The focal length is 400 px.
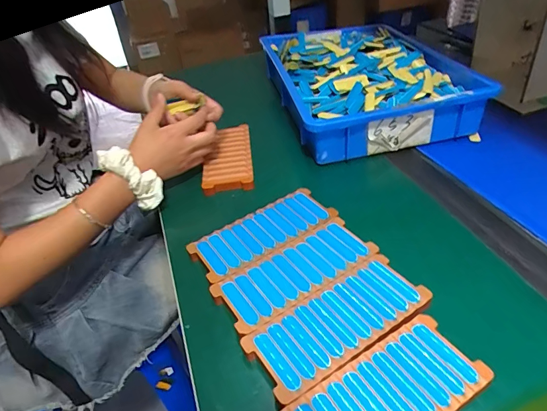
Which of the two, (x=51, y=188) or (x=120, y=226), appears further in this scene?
(x=120, y=226)

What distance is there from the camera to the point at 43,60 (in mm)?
525

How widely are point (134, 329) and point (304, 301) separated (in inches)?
14.19

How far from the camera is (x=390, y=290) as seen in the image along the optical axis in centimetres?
39.0

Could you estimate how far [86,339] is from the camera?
0.61 meters

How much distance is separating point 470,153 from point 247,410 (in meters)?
0.48

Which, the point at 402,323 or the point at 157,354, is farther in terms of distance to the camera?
the point at 157,354

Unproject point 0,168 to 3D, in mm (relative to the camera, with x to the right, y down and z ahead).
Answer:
(-322, -44, 468)

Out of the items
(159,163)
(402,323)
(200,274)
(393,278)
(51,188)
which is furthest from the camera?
(51,188)

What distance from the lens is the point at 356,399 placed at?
315mm

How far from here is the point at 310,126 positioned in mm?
529

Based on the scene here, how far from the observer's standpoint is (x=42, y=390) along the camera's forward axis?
25.42 inches

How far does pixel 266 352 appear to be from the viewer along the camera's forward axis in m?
0.36

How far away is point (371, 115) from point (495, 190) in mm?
208

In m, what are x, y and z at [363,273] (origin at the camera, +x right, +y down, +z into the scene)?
(0.094, 0.071, 0.412)

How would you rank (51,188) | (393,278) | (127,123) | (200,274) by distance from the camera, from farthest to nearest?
(127,123) → (51,188) → (200,274) → (393,278)

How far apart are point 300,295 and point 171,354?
464 mm

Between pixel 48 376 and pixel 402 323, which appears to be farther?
pixel 48 376

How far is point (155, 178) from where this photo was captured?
0.51m

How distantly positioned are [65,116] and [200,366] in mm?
387

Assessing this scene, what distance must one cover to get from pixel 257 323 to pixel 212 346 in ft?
0.16

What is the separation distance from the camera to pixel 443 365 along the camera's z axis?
329mm

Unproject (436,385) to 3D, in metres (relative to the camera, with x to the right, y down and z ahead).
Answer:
(0.130, 0.143, 0.315)
